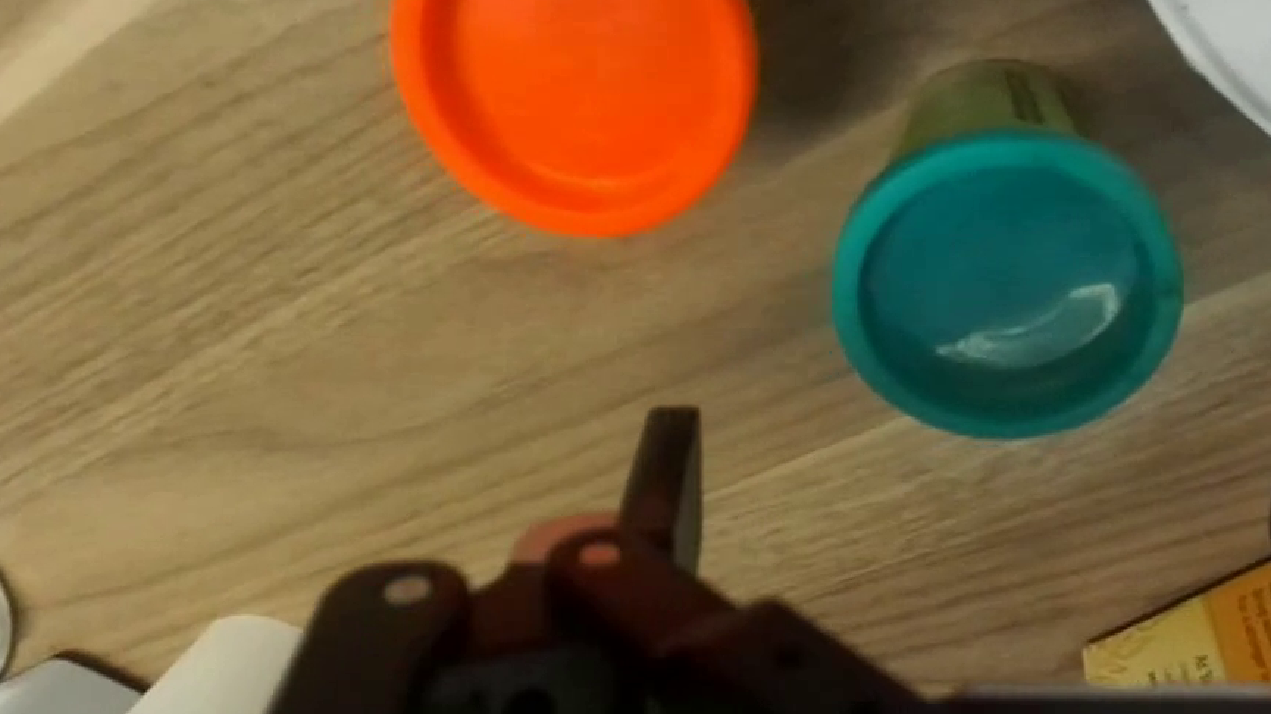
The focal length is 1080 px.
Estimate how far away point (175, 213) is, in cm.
23.7
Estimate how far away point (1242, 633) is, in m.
0.23
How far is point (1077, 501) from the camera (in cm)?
24.4
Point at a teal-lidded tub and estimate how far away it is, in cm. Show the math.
Location: (1005, 279)
Endpoints: (858, 375), (1123, 163)
Size in the image = √((1123 - 858)² + (375 - 163)²) = 339 px
Physical size ≈ 5.0 cm
Distance = focal length × physical size / size in the image = 1080 × 5.0 / 339 = 15.9 cm
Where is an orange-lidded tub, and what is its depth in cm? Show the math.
Location: (579, 50)
Endpoints: (391, 54), (757, 54)
Size in the image = 757 - 391 = 366 px
Physical size ≈ 5.1 cm
Distance = focal length × physical size / size in the image = 1080 × 5.1 / 366 = 15.0 cm
